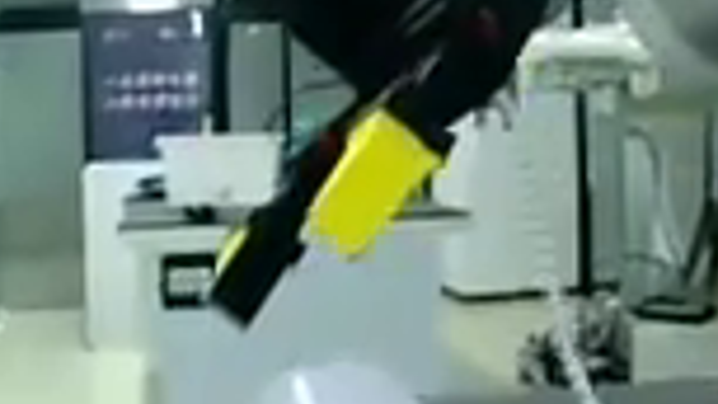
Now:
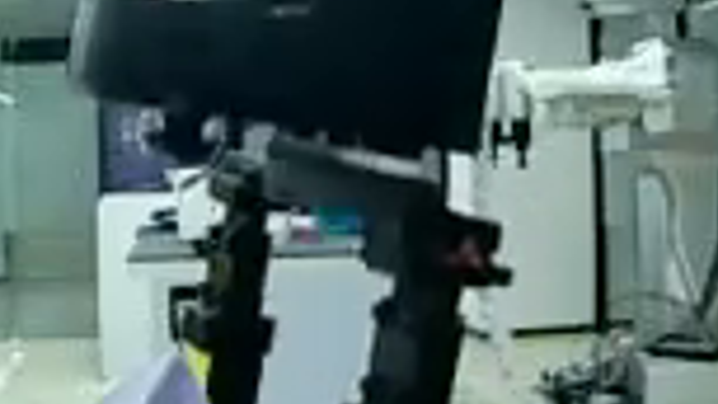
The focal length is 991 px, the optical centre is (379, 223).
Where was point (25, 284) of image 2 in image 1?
[8, 254]
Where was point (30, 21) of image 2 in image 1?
out of view
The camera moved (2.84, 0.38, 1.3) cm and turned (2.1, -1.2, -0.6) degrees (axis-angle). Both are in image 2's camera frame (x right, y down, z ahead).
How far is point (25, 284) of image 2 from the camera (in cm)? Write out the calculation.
In image 1: (8, 254)
Lens distortion: too large to triangulate
Estimated depth ≈ 488.7 cm
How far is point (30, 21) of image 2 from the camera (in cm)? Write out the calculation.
In image 1: out of view, so can't triangulate
Estimated depth ≈ 496.9 cm
